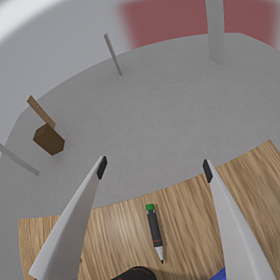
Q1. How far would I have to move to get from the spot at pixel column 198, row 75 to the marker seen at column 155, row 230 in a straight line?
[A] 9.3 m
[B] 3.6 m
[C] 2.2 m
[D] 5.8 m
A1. [C]

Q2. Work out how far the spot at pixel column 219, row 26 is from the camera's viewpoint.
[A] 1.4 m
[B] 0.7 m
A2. [A]

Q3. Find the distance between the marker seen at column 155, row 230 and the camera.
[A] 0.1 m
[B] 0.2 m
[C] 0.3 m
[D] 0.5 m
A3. [B]

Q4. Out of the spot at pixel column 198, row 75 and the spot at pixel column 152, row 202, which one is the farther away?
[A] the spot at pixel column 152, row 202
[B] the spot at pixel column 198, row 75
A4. [B]

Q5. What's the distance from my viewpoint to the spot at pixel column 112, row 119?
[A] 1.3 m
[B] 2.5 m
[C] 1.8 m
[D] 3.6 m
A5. [C]

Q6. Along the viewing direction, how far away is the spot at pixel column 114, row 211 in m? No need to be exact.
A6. 0.2 m

